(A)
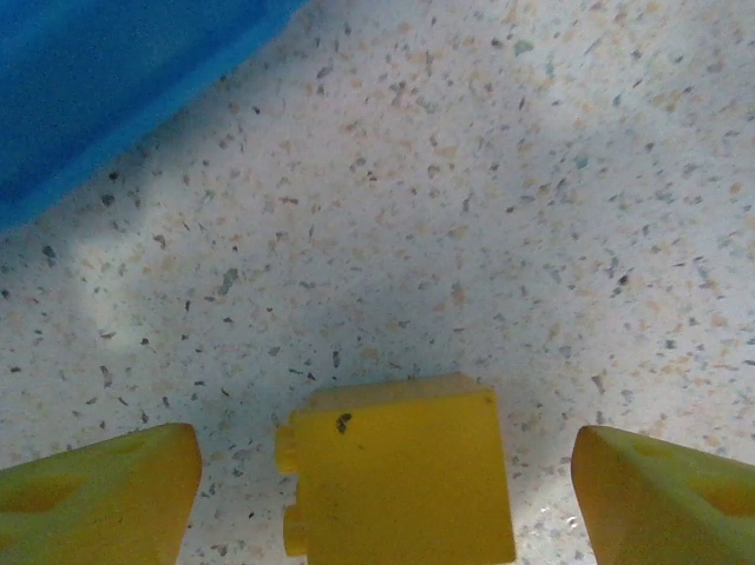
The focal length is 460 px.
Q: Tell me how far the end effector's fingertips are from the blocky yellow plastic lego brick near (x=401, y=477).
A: 10 mm
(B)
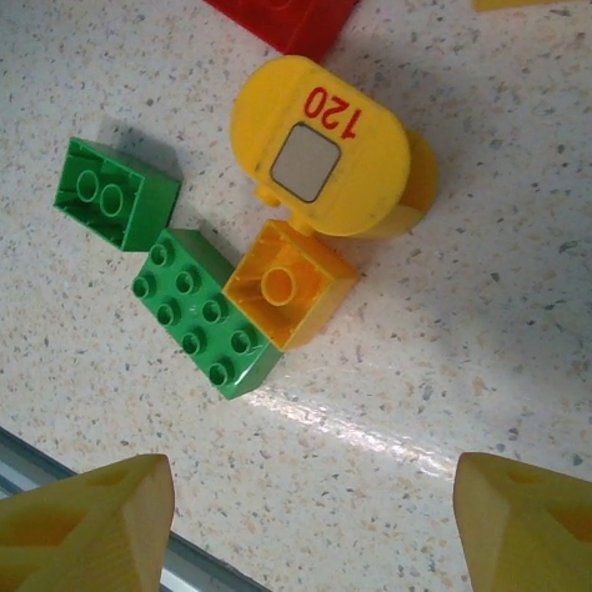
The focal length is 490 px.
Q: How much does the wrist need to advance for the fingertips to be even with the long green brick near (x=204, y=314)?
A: 86 mm
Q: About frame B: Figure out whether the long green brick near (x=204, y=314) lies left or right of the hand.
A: left
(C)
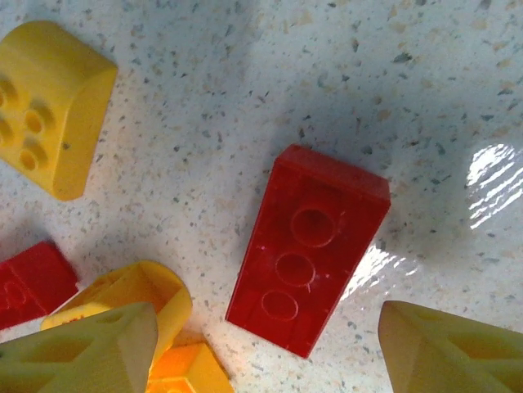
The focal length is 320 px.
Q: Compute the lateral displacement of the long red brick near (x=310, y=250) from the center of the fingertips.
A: right: 13 mm
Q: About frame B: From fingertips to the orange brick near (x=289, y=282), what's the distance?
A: 83 mm
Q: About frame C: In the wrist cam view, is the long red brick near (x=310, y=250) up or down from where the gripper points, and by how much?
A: up: 17 mm
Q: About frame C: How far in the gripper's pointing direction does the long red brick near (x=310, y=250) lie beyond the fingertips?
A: 10 mm
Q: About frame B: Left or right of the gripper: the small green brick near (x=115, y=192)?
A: left
